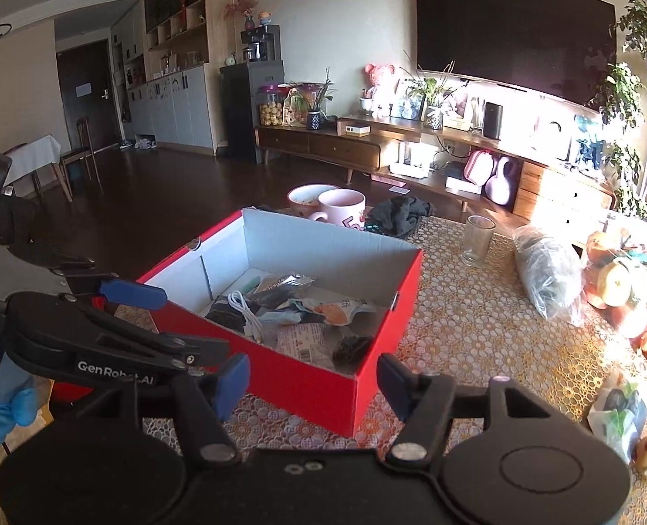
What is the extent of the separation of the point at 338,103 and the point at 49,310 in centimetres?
245.3

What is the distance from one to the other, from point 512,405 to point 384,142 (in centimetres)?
200.6

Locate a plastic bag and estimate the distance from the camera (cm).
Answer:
[543,273], 40.8 cm

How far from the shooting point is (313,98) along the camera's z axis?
2190mm

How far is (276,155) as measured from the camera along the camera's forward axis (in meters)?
2.644

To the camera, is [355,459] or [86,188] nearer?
[355,459]

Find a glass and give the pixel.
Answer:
(477, 241)

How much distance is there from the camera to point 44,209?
8.184 ft

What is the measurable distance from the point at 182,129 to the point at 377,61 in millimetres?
2355

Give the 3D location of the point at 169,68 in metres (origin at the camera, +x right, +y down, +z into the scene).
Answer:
(-1.886, -2.463, 3.213)

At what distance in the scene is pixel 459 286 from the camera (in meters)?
0.490

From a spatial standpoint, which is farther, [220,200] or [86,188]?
[86,188]

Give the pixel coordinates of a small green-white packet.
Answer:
[618,414]

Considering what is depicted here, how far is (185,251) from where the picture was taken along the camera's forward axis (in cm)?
39.7

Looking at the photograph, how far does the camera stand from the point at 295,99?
2234 millimetres

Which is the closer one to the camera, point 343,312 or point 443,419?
point 443,419

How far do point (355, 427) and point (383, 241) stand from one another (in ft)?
0.724

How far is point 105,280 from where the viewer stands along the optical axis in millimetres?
188

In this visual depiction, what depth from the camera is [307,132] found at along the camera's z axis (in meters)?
2.151

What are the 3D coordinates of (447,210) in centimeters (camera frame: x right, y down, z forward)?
(72.9, -31.6, 181.2)
